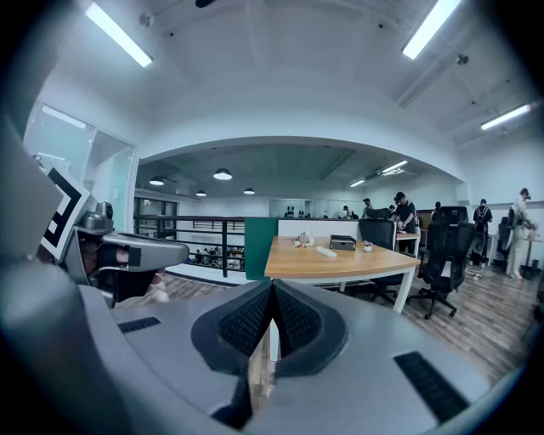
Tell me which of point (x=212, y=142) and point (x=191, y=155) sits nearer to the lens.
point (x=212, y=142)
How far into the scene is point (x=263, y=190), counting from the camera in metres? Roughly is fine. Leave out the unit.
6.5
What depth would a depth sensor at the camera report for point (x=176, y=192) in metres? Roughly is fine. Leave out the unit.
4.9
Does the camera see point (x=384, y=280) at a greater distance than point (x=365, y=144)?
No.
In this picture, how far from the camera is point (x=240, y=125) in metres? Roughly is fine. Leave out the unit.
1.7
